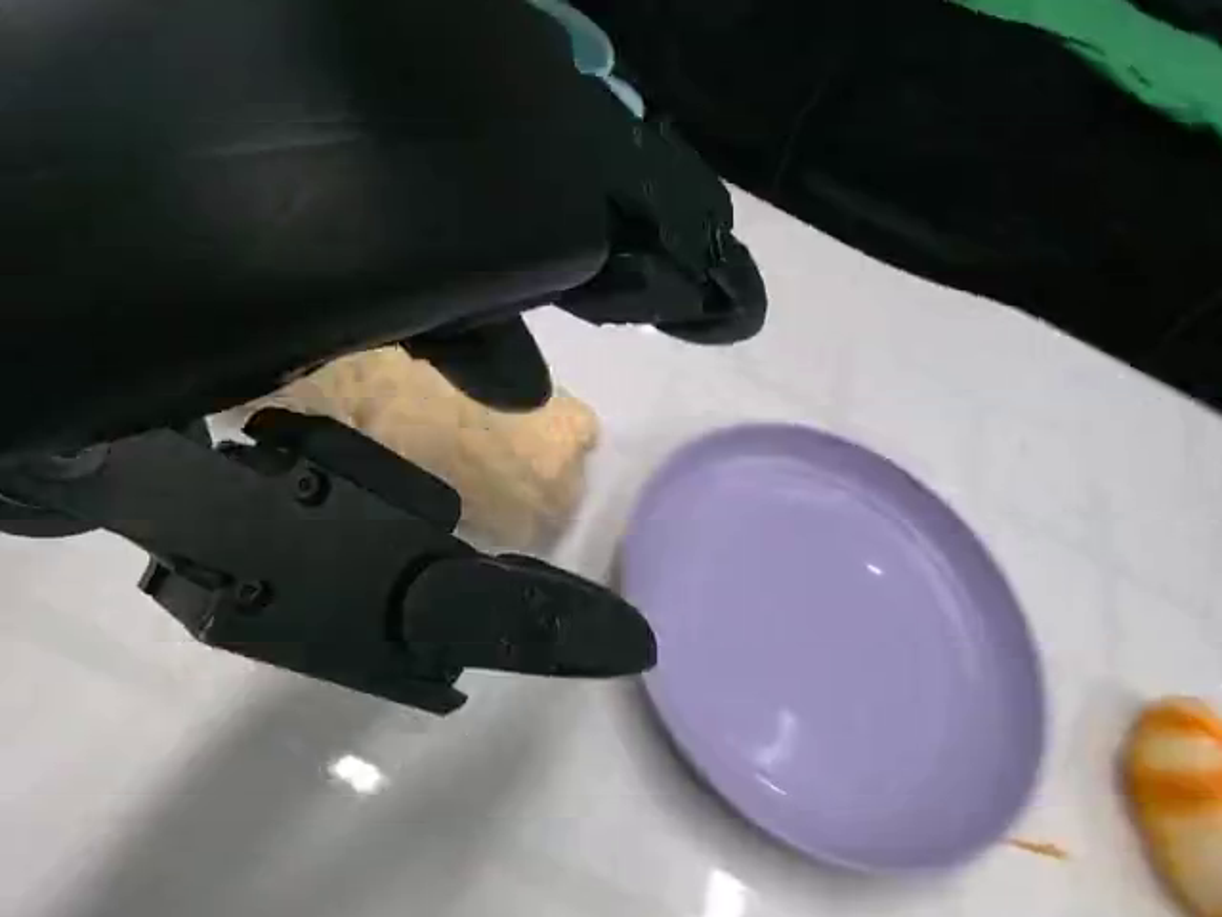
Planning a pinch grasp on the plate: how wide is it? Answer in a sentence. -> It measures about 19.6 centimetres.
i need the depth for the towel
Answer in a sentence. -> The camera is 29.8 centimetres from the towel.
